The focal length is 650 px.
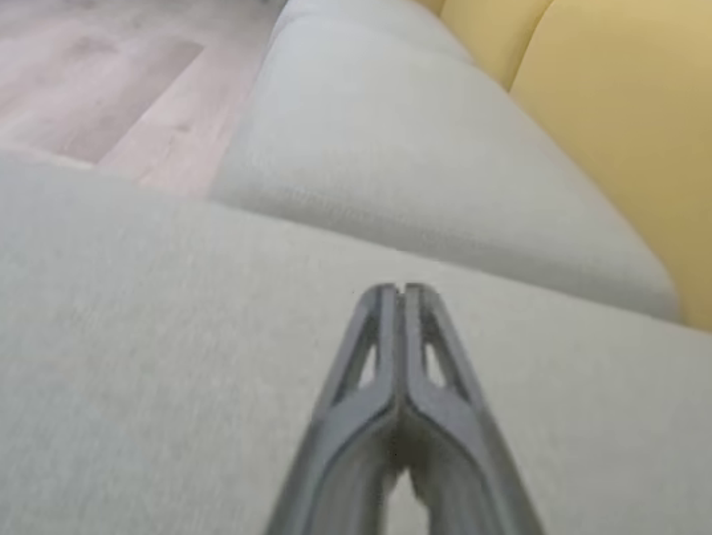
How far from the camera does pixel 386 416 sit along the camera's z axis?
0.079 meters

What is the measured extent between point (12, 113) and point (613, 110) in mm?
1194

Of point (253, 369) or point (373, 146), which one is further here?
point (373, 146)

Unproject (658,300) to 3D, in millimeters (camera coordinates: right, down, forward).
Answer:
(356, 39, 746)

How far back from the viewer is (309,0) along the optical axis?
1.847m

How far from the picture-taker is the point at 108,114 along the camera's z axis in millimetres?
1516

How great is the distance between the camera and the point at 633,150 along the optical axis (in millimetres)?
1017

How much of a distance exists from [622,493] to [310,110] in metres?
0.616

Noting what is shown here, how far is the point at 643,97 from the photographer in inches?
40.53

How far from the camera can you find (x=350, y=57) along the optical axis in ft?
3.734

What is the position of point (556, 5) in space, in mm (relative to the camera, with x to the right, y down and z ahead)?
(478, -625, 1503)

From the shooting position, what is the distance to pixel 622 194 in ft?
3.299

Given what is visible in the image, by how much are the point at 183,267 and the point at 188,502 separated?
0.563ft

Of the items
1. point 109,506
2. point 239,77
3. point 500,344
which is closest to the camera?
point 109,506

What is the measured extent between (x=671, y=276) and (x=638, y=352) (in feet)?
1.272

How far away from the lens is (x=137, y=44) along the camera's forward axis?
6.829ft

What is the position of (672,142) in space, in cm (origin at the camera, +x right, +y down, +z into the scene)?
(46.5, -18.3, 91.9)

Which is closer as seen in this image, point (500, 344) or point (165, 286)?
point (165, 286)

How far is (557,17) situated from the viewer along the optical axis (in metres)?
1.477

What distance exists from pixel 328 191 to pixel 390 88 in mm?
429

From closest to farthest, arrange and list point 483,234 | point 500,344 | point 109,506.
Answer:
1. point 109,506
2. point 500,344
3. point 483,234

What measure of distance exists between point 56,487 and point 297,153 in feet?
1.662
